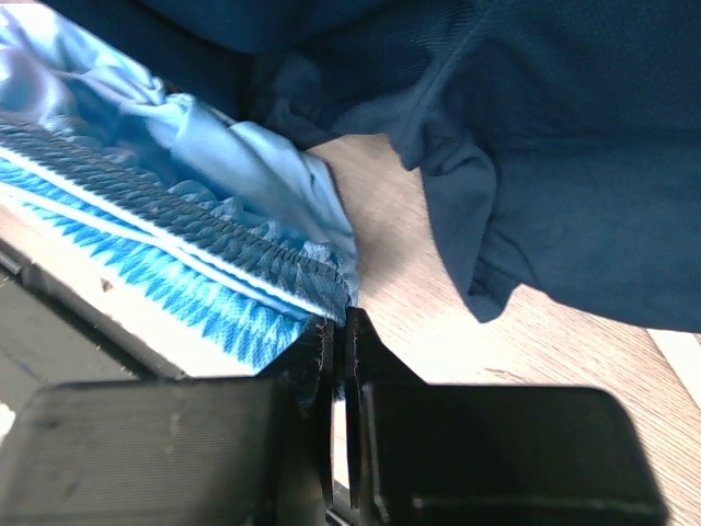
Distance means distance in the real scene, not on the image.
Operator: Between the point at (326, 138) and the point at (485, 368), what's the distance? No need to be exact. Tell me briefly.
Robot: Roughly 8 inches in a straight line.
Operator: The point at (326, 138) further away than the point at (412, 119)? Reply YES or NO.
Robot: YES
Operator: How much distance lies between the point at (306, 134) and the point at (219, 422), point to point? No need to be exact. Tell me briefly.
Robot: Approximately 12 inches.
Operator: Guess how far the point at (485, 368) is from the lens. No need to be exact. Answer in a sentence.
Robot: I'd estimate 13 inches.
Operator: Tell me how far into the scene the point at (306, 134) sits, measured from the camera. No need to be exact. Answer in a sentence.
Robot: It's roughly 12 inches from the lens.
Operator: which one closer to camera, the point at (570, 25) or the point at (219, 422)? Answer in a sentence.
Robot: The point at (219, 422) is in front.
